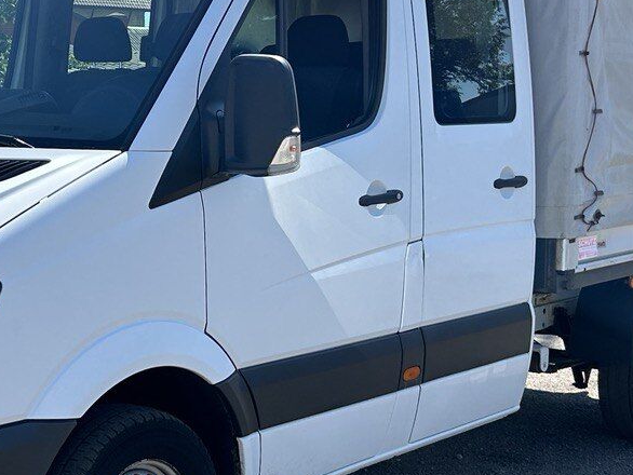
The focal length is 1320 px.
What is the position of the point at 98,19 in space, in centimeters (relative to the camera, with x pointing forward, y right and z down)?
(443, -74, -74)

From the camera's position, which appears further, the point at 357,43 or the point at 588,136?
the point at 588,136

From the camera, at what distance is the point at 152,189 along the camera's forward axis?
3.88m

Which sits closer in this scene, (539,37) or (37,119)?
(37,119)

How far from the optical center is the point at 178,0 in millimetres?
4245

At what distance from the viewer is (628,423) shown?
688cm

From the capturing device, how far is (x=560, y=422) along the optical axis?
7.50 metres

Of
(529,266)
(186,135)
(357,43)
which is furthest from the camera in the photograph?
(529,266)

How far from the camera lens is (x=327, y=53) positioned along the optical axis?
4688mm

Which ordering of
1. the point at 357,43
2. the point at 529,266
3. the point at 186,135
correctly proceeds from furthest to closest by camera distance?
the point at 529,266, the point at 357,43, the point at 186,135

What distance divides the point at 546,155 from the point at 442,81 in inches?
34.0

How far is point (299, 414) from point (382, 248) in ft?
2.30

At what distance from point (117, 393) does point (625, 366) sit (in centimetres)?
345

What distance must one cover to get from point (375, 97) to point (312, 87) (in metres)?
0.31

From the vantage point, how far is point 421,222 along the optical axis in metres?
4.99

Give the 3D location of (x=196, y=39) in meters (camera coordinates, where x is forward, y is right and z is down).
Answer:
(4.11, -0.38, -0.62)

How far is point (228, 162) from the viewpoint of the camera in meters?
4.00

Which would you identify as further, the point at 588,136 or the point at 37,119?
the point at 588,136

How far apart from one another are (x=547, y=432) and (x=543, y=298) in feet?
5.12

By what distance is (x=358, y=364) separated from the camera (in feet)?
15.4

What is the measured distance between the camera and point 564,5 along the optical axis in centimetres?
576

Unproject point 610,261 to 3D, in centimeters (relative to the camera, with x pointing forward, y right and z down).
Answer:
(619, 134, 11)

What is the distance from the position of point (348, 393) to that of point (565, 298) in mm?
1896
